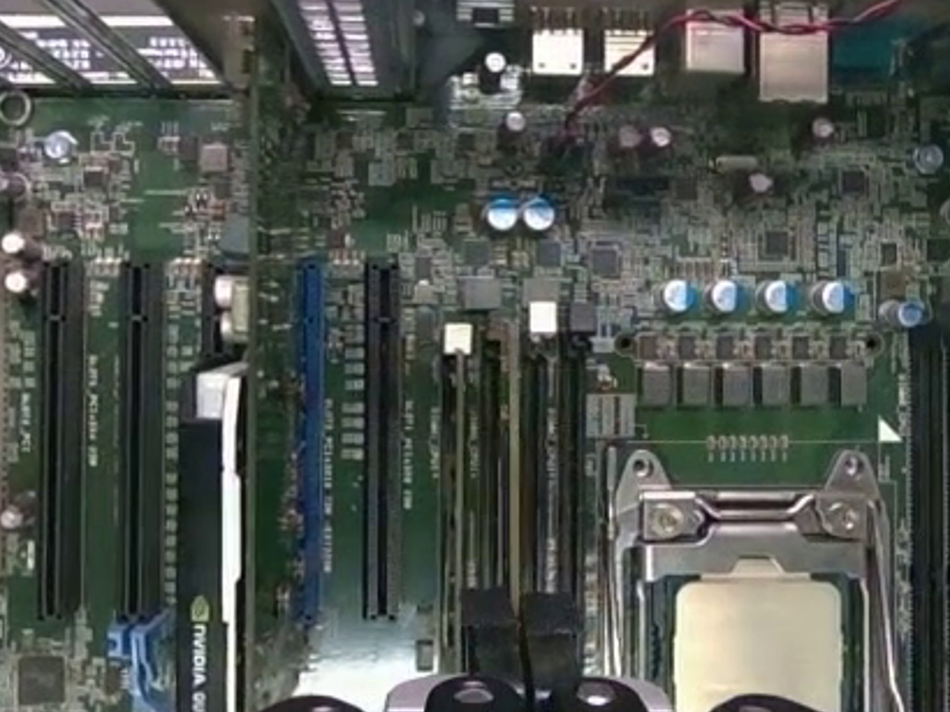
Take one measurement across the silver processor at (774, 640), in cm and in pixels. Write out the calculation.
Physical size: about 4.4 cm
Edges: (672, 646), (844, 636)
Size in pixels = sqrt((844 - 672)^2 + (646 - 636)^2) = 172 px
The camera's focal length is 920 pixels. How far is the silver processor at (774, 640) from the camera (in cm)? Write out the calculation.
Distance from the camera = focal length * physical size / size in pixels = 920 * 4.4 / 172 = 23.5 cm
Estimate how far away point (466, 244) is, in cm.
24.0
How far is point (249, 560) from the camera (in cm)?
16.6
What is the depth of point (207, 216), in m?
0.238
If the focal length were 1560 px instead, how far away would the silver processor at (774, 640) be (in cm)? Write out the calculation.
Distance from the camera = focal length * physical size / size in pixels = 1560 * 4.4 / 172 = 39.9 cm
